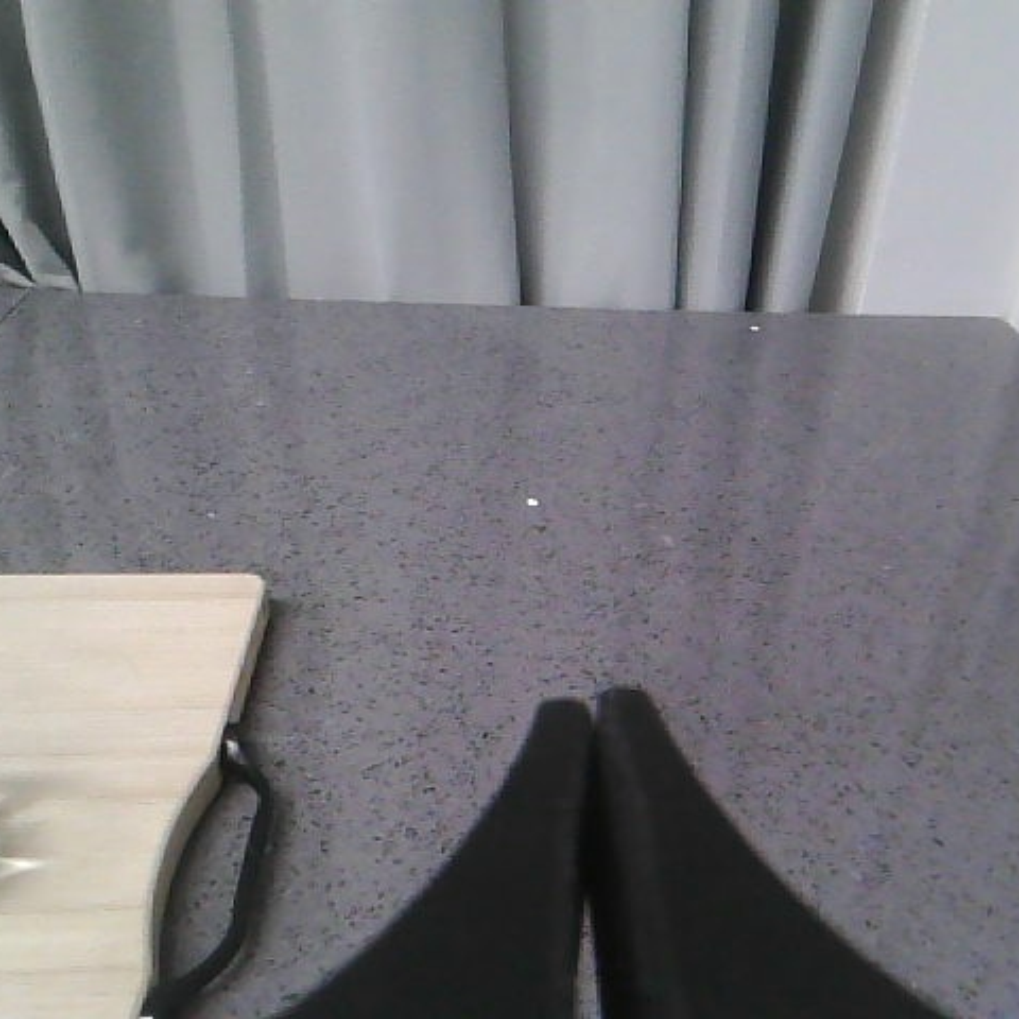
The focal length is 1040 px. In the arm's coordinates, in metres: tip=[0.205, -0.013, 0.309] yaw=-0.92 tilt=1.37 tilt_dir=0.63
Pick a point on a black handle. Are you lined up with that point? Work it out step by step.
Black handle: pixel (175, 988)
Where the gripper would land if it went straight down: below the image
Gap right in the image ~ -0.105 m
Gap up in the image ~ 0.090 m
Image right, in the arm's axes = (cos(yaw), sin(yaw)) = (cos(-0.92), sin(-0.92)) = (0.606, -0.796)
Image up, in the arm's axes = (-sin(yaw), cos(yaw)) = (0.796, 0.606)
Move = gap right * image right + gap up * image up = -0.105 * (0.606, -0.796) + 0.090 * (0.796, 0.606) = (0.008, 0.138) m
New position = tip + move = (0.205, -0.013) + (0.008, 0.138) = (0.213, 0.125) m
Distance to move = sqrt(0.008**2 + 0.138**2) = 0.138 m
Lined up (within 0.02 m)? 0.138 >= 0.02, so no
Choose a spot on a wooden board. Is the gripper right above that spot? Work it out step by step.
Wooden board: pixel (94, 688)
Where the gripper would land if it went straight down: below the image
Gap right in the image ~ -0.167 m
Gap up in the image ~ 0.197 m
Image right, in the arm's axes = (cos(yaw), sin(yaw)) = (cos(-0.92), sin(-0.92)) = (0.606, -0.796)
Image up, in the arm's axes = (-sin(yaw), cos(yaw)) = (0.796, 0.606)
Move = gap right * image right + gap up * image up = -0.167 * (0.606, -0.796) + 0.197 * (0.796, 0.606) = (0.056, 0.252) m
New position = tip + move = (0.205, -0.013) + (0.056, 0.252) = (0.261, 0.239) m
Distance to move = sqrt(0.056**2 + 0.252**2) = 0.258 m
Lined up (within 0.02 m)? 0.258 >= 0.02, so no
